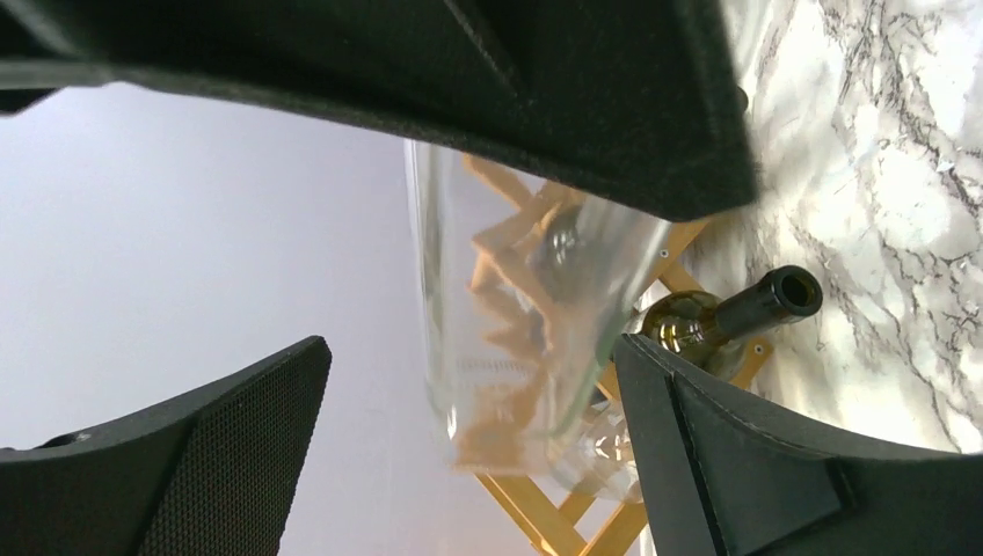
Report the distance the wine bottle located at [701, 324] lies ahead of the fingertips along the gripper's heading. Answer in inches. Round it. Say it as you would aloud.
Four inches
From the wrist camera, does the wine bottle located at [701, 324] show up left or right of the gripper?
Right
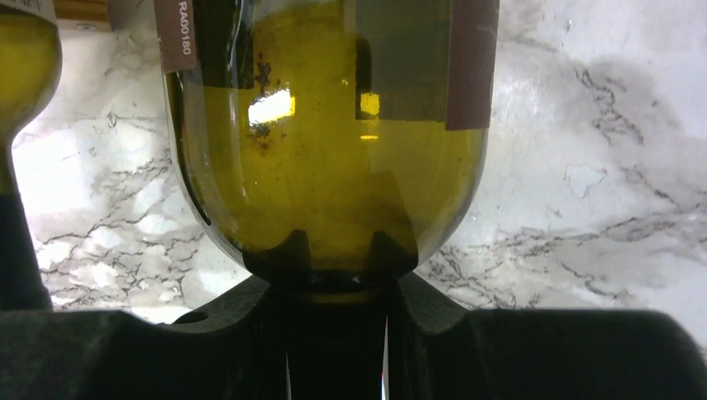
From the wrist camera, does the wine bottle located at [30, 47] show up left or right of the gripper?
Left
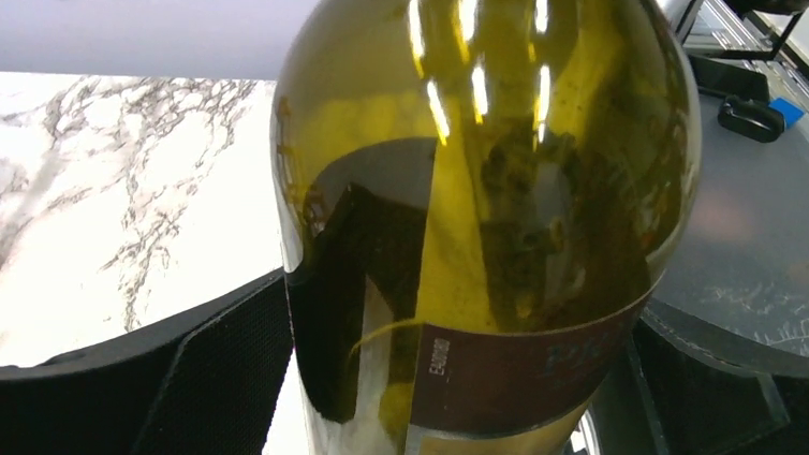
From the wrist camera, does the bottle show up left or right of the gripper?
Right
